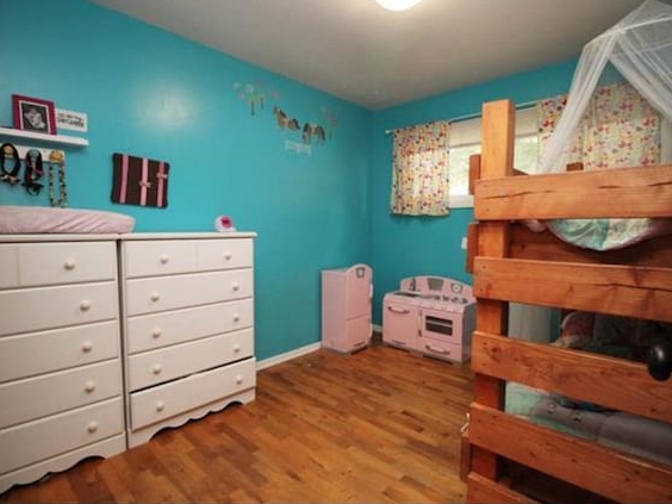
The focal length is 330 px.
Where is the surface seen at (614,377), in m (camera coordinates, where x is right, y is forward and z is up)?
(0.90, 1.04, -0.41)

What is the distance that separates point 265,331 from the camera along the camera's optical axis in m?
2.94

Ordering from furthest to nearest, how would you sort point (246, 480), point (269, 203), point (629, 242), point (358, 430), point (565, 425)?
point (269, 203) → point (358, 430) → point (246, 480) → point (565, 425) → point (629, 242)

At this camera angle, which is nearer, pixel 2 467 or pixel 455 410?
pixel 2 467

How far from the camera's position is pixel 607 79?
2118mm

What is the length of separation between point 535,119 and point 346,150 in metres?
1.80

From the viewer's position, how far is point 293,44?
8.00 ft

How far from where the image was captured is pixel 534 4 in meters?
1.92

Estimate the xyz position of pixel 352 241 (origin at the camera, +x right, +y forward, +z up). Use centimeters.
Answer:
(19, 377, 12)

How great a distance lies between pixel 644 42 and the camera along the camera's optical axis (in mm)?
1382

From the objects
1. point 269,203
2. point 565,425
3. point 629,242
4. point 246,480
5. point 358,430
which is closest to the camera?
point 629,242

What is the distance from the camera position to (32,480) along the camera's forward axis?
1.55 meters

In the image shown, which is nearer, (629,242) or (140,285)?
(629,242)

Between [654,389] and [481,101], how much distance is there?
2.77m

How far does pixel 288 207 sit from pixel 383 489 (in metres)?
2.29

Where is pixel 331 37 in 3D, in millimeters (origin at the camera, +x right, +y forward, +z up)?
(-26, 2334, 1515)

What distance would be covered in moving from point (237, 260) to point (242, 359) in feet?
2.23

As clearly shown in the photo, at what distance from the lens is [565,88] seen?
2584 millimetres

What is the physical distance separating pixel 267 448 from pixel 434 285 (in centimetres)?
225

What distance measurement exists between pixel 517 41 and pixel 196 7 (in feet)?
7.10

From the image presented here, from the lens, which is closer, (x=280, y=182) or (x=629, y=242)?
(x=629, y=242)

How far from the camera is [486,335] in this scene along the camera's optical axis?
132 cm

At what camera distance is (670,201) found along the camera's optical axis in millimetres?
942
